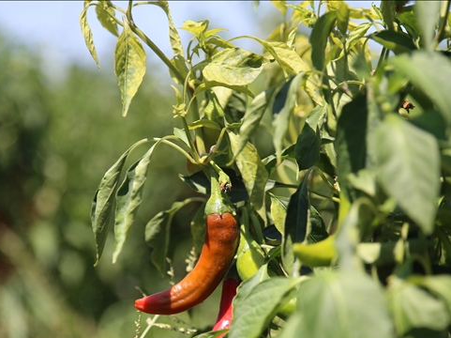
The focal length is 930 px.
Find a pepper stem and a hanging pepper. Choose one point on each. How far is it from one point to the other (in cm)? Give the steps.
Pepper stem: pixel (218, 193), depth ~ 71.6 cm
Hanging pepper: pixel (206, 262), depth ~ 74.0 cm
Difference in the image plane ~ 5.4 cm
Depth difference = 74.0 - 71.6 = 2.4 cm
Distance = sqrt(difference in the image plane**2 + depth difference**2) = sqrt(5.4**2 + 2.4**2) = 5.9 cm
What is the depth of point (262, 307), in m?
0.565
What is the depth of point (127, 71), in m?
0.726
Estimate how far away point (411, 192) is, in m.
0.492
